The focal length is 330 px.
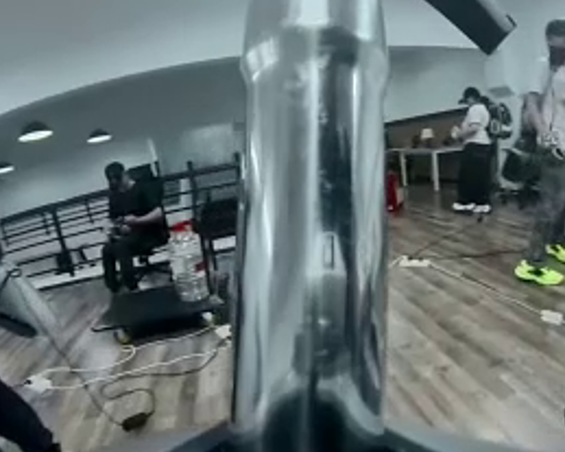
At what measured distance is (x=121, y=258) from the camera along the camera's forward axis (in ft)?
8.815

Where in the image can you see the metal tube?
(313, 129)

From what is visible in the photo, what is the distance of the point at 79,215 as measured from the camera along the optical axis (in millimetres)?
3761

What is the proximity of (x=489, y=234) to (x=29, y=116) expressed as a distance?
6122 millimetres

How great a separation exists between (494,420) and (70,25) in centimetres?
465.9

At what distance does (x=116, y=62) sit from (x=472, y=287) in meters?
3.938

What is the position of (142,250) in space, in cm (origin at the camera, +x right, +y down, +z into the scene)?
(-129.4, 21.0, 292.4)

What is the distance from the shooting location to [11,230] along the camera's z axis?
3.689 m

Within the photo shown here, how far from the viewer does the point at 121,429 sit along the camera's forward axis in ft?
4.077

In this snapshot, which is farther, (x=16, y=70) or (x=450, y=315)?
(x=16, y=70)

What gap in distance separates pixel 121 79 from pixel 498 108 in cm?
411.5

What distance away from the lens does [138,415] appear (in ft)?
4.246

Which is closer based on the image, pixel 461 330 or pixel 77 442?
pixel 77 442

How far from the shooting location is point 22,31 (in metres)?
2.839

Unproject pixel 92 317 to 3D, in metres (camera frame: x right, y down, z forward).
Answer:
(-1.602, 0.747, 2.492)

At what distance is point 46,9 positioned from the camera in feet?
9.282

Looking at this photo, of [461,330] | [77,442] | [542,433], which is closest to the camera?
[542,433]

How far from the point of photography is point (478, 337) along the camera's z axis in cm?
145.4
